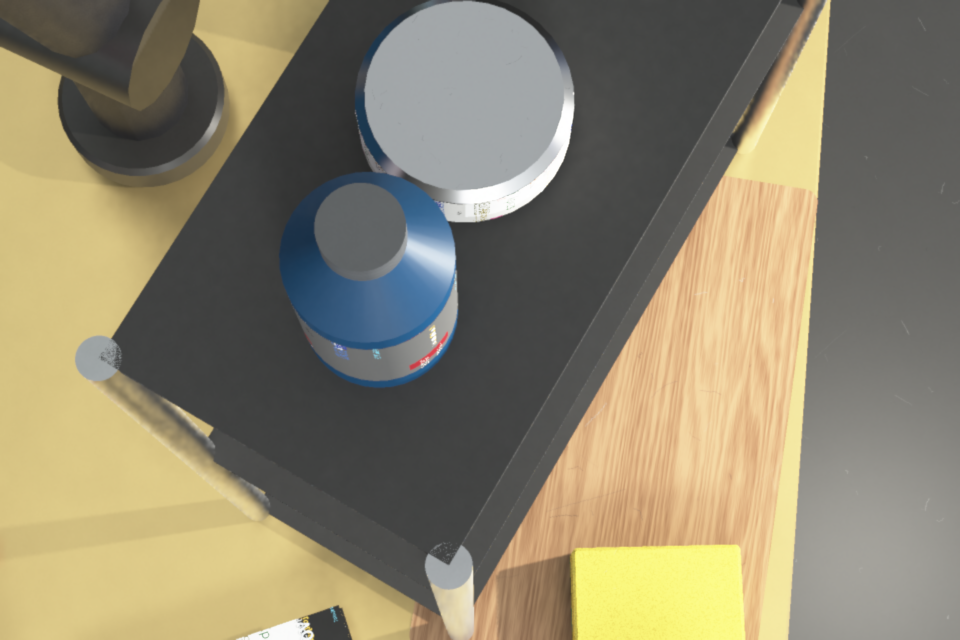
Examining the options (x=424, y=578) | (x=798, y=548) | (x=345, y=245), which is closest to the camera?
(x=345, y=245)

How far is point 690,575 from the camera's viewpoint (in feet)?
3.819

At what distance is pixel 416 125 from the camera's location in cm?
68.2

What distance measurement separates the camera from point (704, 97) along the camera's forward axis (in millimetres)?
721

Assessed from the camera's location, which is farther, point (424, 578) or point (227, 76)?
point (227, 76)

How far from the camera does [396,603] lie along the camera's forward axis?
1.196 metres

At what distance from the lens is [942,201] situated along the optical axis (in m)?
2.079

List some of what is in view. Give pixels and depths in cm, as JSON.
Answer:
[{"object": "can", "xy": [466, 105], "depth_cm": 68.4}]

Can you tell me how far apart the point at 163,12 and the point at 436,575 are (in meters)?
0.503

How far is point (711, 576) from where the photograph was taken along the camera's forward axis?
3.818 ft

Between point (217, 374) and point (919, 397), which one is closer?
point (217, 374)

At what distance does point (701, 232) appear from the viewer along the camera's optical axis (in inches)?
49.25

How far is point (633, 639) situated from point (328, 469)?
1.689 feet

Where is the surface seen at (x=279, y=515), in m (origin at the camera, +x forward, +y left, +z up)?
(1.201, 0.135, -0.132)

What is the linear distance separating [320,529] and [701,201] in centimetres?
34.9

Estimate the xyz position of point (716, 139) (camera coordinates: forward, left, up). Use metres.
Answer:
(0.988, -0.131, 0.100)

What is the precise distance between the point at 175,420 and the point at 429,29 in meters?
0.243

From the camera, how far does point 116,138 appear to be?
1229mm
